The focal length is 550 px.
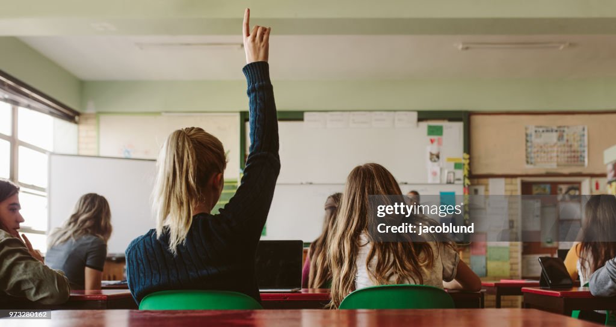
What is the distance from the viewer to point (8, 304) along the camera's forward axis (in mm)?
2576

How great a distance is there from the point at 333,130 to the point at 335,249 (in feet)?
14.5

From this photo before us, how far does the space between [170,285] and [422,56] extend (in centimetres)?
503

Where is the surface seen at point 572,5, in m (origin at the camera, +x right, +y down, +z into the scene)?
(1.82, -1.09, 3.79)

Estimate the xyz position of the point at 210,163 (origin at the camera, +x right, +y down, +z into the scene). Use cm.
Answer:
(-25, 0, 141)

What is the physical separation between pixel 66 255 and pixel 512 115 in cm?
518

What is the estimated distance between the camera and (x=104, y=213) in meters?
3.88

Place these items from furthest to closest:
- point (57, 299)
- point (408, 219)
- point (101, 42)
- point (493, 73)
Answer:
point (493, 73)
point (101, 42)
point (57, 299)
point (408, 219)

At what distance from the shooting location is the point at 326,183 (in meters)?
6.51

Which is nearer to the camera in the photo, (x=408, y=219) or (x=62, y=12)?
(x=408, y=219)

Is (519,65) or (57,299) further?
(519,65)

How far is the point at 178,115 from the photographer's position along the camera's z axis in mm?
6672

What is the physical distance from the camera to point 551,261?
127 inches

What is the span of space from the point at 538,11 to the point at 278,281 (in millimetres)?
2554

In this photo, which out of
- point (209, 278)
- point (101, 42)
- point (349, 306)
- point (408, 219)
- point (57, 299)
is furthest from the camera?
point (101, 42)

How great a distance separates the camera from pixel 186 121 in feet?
22.0

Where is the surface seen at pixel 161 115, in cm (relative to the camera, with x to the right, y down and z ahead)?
(-177, -59, 665)

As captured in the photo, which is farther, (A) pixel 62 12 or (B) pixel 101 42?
(B) pixel 101 42

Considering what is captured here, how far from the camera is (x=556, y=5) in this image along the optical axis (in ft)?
12.5

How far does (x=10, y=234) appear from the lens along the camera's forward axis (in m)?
2.67

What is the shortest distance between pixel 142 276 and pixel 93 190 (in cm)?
483

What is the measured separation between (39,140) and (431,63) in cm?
436

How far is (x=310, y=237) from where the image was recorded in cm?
646
